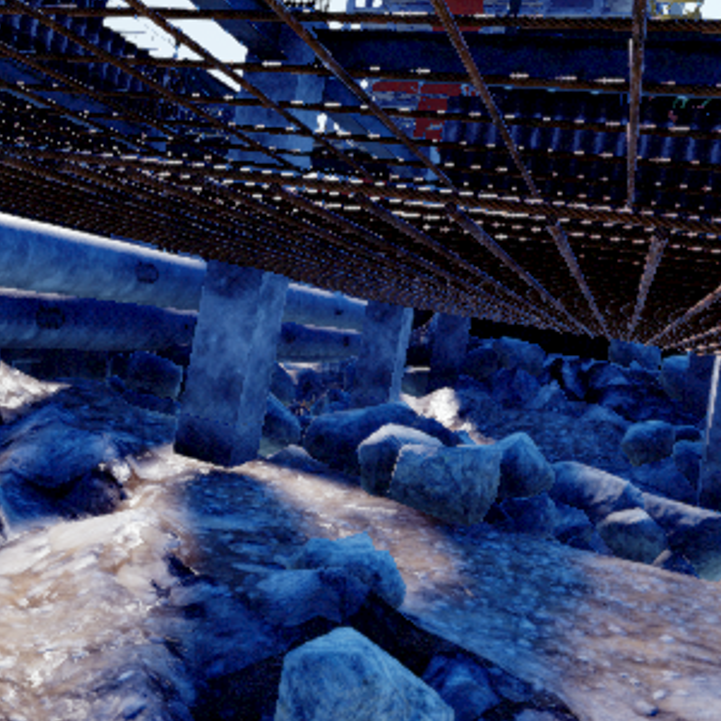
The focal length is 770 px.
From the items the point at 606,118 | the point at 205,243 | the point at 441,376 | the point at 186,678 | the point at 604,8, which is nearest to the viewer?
the point at 186,678

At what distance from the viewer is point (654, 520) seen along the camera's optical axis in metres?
8.23

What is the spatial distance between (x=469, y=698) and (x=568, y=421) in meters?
11.3

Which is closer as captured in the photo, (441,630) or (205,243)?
(441,630)

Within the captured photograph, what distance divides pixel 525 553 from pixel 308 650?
3.78 m

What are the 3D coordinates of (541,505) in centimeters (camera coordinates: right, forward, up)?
(165, 731, -128)

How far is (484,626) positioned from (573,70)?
4.60 meters

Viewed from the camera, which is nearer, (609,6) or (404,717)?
(404,717)

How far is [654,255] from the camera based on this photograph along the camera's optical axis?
6.21ft

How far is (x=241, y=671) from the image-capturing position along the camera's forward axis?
3519 mm

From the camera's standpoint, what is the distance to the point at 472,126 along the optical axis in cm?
1902

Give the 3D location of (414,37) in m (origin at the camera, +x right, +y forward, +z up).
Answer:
(0.50, 6.86, 3.02)

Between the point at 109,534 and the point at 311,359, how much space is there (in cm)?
1401

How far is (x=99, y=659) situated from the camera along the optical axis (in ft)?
10.8

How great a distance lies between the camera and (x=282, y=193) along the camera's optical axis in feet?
6.38

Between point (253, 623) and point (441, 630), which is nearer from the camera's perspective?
point (253, 623)

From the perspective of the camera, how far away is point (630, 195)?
11.7 feet

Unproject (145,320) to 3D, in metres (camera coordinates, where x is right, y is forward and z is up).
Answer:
(-2.82, 9.94, 0.56)

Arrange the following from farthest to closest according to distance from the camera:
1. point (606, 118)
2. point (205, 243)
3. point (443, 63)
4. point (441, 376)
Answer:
1. point (606, 118)
2. point (441, 376)
3. point (443, 63)
4. point (205, 243)

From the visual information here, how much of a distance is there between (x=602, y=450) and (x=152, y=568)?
1005 cm

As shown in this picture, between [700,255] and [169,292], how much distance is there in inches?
311

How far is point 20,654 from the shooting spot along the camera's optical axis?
136 inches

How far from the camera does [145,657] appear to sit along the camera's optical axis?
10.8 feet
